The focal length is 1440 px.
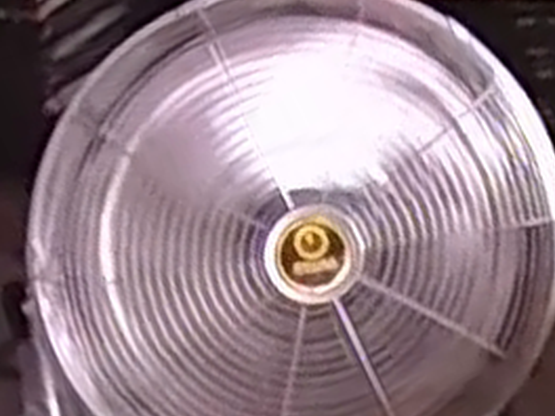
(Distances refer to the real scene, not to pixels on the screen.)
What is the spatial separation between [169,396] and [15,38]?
2.122 feet

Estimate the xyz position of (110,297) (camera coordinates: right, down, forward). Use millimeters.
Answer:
(-138, 74, 1206)

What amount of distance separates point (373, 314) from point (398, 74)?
217 millimetres

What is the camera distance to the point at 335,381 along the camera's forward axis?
48.61 inches

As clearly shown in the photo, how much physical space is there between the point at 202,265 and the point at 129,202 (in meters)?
0.079

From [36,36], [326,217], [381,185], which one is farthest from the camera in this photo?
[36,36]

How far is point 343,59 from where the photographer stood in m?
1.252

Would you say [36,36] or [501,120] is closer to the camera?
[501,120]

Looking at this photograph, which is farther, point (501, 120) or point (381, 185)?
point (381, 185)

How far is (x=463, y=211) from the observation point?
1213 millimetres

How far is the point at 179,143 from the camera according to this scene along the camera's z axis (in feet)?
3.876

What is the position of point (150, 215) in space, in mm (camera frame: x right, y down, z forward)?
(-104, 6, 1197)

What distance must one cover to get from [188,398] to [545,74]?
583 millimetres

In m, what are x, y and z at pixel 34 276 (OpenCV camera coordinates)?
(-0.202, 0.057, 1.216)

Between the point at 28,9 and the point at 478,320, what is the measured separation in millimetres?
760

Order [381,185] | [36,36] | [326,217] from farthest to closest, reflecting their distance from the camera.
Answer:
[36,36]
[381,185]
[326,217]

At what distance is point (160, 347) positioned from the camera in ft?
4.018

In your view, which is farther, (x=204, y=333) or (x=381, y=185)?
(x=381, y=185)

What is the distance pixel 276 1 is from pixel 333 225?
0.207 m

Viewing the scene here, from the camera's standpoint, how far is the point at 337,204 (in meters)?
1.195

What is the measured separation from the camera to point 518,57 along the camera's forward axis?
156.6 cm

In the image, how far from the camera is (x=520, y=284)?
123.2 centimetres

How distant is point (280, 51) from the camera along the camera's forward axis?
4.053 feet
